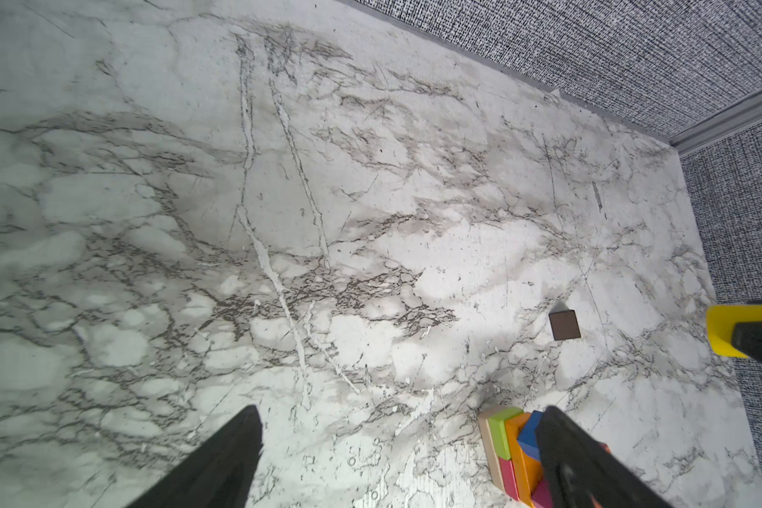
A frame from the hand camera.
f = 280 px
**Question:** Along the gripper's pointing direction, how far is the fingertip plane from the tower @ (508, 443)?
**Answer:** 8.9 centimeters.

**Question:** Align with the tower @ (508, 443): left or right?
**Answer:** Right.

